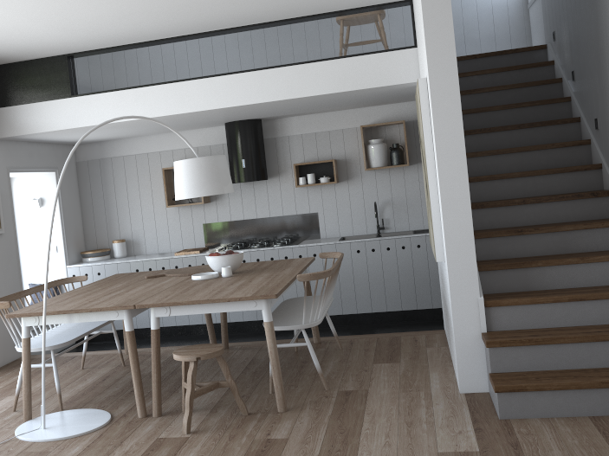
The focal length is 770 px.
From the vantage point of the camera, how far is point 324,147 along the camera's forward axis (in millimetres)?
8591

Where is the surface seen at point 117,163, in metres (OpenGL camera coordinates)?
(-2.23, 0.77, -8.92)

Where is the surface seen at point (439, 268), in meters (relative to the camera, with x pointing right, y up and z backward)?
(1.12, -0.34, -6.57)

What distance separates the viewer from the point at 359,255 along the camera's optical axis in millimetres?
8062

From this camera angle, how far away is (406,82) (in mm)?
6561

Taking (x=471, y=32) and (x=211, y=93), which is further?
(x=471, y=32)

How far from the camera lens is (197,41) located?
6.84 metres

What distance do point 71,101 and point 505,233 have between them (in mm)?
4062

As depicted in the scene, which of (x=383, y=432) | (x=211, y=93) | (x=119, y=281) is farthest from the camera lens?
(x=211, y=93)

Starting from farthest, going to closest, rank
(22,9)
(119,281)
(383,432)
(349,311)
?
1. (349,311)
2. (119,281)
3. (22,9)
4. (383,432)

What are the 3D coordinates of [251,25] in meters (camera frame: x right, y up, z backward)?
(-0.47, 1.79, -6.69)

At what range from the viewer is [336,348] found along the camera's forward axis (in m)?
6.50

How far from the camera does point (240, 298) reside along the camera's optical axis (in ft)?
15.7

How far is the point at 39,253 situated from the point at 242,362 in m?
3.50

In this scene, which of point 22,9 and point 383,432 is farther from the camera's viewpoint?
point 22,9

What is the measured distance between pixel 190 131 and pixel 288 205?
4.69ft

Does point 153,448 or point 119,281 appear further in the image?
point 119,281

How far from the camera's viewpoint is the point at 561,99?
6.57 m

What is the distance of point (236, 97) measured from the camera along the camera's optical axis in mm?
6757

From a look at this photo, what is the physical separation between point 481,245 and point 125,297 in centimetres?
250

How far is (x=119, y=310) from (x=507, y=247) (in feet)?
8.73

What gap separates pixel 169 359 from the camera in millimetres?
6631

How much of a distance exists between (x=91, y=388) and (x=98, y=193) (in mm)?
3621
